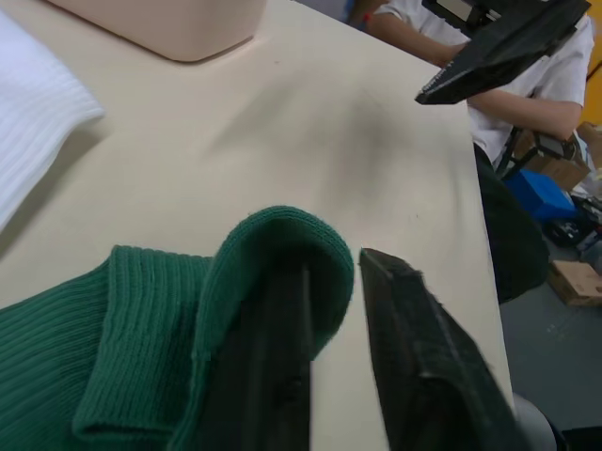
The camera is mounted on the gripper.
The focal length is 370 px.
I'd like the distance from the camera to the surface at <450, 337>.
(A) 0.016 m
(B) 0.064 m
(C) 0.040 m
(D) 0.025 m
B
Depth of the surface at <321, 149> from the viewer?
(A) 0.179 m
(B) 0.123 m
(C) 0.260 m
C
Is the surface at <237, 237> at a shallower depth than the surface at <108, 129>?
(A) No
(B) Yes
B
